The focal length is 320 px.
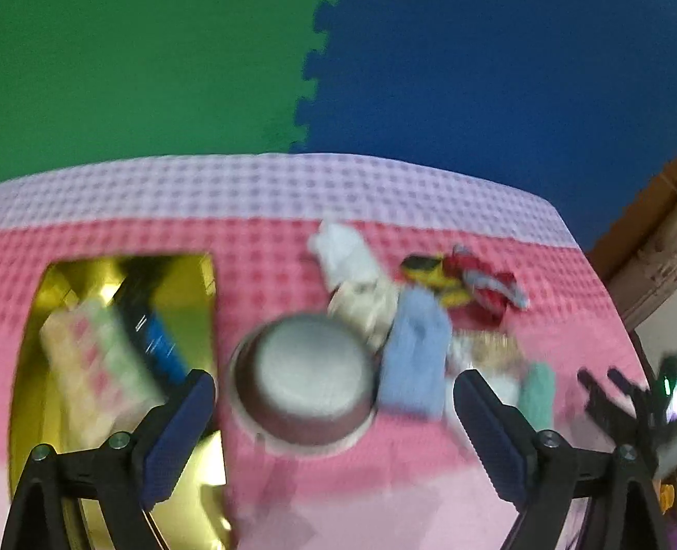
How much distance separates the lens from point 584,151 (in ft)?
1.67

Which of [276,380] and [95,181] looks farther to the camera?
[95,181]

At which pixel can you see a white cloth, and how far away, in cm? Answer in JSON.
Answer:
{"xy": [345, 252], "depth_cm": 30.1}

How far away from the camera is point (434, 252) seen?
38.9 cm

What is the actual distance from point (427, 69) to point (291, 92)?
0.20 meters

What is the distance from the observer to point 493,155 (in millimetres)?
506

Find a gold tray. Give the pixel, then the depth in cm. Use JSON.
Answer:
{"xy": [197, 503], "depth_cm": 17.0}

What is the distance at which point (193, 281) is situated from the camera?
26.3 cm

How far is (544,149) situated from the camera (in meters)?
0.50

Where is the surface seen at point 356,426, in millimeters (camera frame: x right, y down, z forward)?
(14, 114, 222)

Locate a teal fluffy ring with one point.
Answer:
(539,391)

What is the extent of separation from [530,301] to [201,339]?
404 millimetres

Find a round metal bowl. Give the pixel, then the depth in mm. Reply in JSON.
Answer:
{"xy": [303, 381], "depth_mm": 210}

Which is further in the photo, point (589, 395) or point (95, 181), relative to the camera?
point (95, 181)

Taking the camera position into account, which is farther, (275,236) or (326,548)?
(275,236)

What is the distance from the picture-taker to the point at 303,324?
0.24m

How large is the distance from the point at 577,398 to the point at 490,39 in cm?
50.4

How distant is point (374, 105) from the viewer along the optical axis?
41.6cm

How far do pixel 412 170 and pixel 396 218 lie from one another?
12.6 cm

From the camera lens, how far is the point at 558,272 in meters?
0.46

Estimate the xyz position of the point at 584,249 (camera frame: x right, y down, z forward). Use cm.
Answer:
(81.3, -9.1, 82.3)

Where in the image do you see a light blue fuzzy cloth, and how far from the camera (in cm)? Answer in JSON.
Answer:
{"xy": [415, 355], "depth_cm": 25.0}

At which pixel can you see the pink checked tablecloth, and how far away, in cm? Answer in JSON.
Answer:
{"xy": [259, 244], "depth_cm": 33.3}
